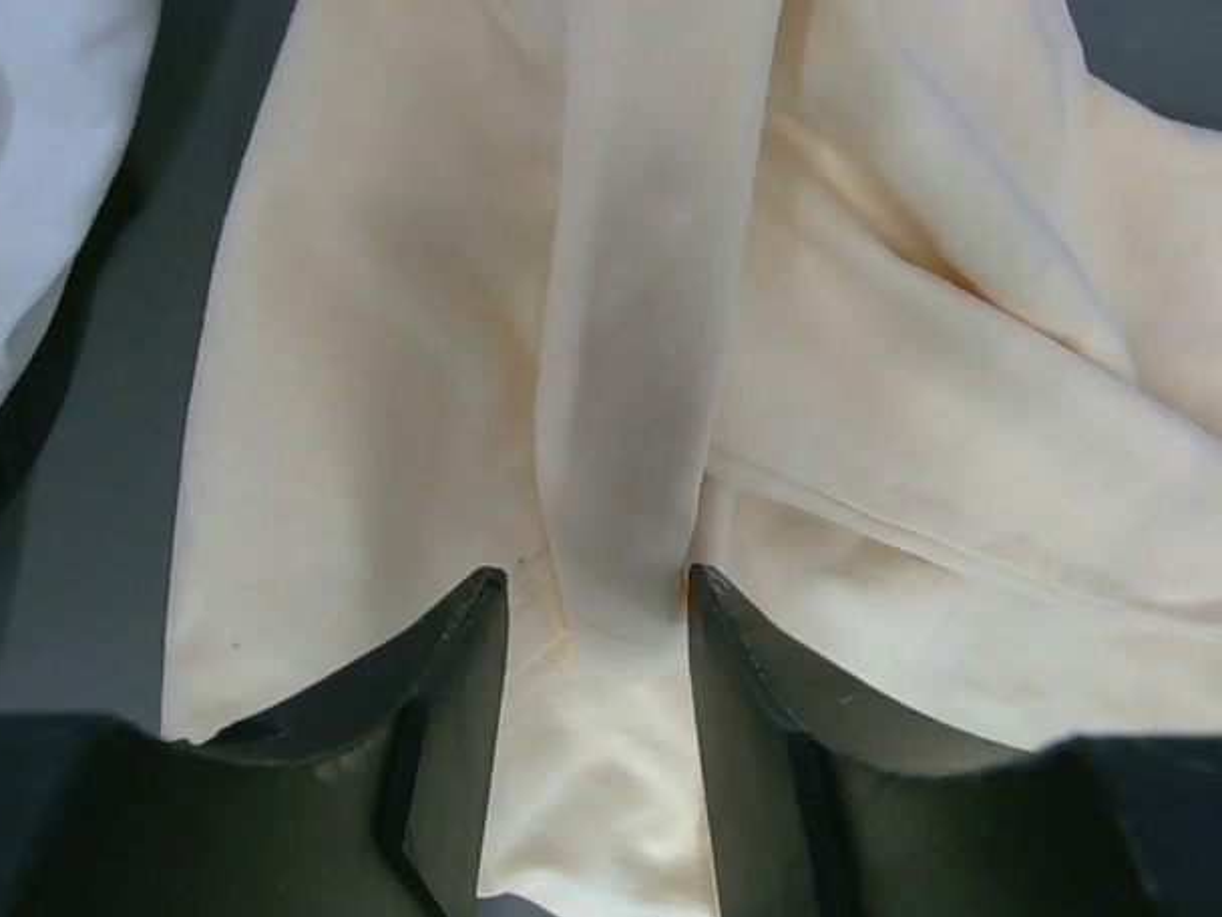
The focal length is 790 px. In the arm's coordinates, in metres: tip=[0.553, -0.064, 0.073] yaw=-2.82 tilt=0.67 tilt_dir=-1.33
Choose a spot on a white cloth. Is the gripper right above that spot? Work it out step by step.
White cloth: at (37, 79)
Spot straight below the gripper: (592, 572)
Gap right in the picture: about -0.093 m
Gap up in the picture: about 0.090 m
Picture right, in the arm's axes = (cos(yaw), sin(yaw)) = (cos(-2.82), sin(-2.82)) = (-0.949, -0.316)
Picture up, in the arm's axes = (-sin(yaw), cos(yaw)) = (0.316, -0.949)
Move = gap right * picture right + gap up * picture up = -0.093 * (-0.949, -0.316) + 0.090 * (0.316, -0.949) = (0.117, -0.056) m
Goal = tip + move = (0.553, -0.064) + (0.117, -0.056) = (0.670, -0.120) m
Distance to move = sqrt(0.117^2 + (-0.056)^2) = 0.130 m
Lined up (within 0.02 m)? 0.130 >= 0.02, so no
